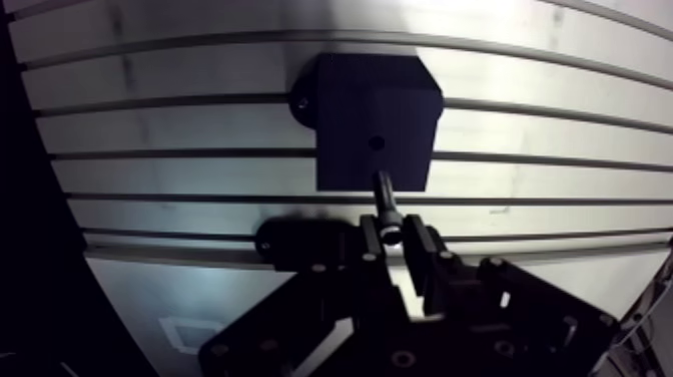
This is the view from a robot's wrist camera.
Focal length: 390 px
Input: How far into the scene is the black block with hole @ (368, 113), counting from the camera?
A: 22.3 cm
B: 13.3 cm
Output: A
